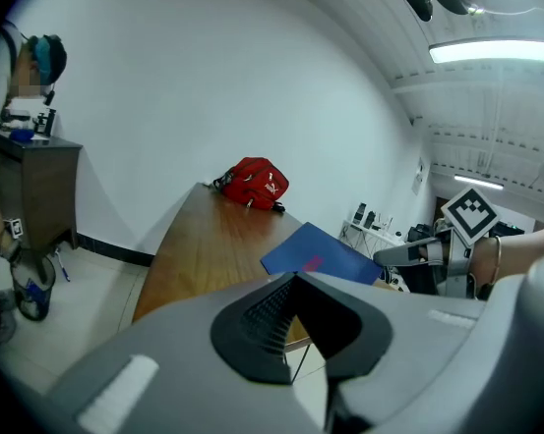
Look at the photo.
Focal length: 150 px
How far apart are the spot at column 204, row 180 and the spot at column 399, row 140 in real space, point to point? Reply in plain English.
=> From the spot at column 204, row 180 to the spot at column 399, row 140 it is 250.4 cm.
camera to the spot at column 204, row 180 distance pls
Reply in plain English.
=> The range from the camera to the spot at column 204, row 180 is 89.3 cm.
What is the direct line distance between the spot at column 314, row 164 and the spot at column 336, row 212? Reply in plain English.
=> The straight-line distance between the spot at column 314, row 164 and the spot at column 336, row 212 is 59.1 cm.
